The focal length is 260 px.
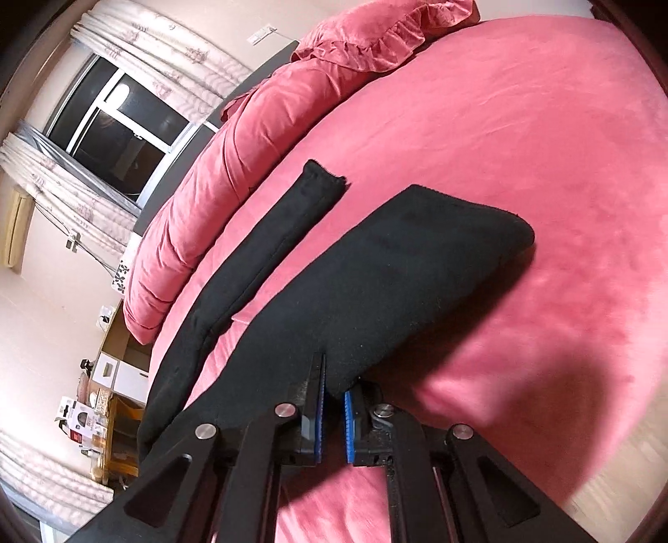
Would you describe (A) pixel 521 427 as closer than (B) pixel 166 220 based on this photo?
Yes

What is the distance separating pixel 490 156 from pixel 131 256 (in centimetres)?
218.1

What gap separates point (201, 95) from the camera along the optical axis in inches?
48.76

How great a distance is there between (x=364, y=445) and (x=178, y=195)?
806 millimetres

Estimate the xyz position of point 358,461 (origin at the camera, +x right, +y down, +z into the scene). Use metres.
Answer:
(0.008, 0.048, 0.061)

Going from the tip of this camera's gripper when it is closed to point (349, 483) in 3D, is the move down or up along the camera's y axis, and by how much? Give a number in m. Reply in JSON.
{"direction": "down", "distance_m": 0.086}

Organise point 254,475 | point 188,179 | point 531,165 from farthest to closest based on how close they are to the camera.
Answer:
point 188,179, point 531,165, point 254,475

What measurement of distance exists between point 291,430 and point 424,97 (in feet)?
1.398

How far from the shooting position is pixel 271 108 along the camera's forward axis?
522 mm

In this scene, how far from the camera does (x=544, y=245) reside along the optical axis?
0.114 m

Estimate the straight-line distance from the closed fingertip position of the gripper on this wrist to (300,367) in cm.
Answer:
1.9

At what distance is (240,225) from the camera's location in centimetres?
53.1

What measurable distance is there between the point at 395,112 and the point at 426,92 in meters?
0.066

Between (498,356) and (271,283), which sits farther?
(271,283)

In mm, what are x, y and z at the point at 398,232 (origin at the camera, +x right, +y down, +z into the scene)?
(43, -38, 158)

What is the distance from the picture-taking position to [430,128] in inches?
9.49

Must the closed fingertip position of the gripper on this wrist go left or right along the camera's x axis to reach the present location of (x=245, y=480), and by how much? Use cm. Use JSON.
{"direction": "left", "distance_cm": 2.1}

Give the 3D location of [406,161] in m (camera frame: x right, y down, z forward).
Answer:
(0.081, -0.140, 0.241)

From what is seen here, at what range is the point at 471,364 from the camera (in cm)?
11.7

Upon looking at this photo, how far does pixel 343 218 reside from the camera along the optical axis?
262 mm

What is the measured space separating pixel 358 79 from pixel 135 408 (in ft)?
6.477

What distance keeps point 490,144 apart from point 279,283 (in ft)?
0.867

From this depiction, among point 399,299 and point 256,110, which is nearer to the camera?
point 399,299

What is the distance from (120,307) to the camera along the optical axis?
1710 millimetres

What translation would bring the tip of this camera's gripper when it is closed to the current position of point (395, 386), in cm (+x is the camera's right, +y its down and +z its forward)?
(3.6, 1.9, 1.0)

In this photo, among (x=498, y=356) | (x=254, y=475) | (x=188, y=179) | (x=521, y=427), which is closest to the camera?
(x=254, y=475)

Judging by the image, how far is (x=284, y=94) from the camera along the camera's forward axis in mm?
511
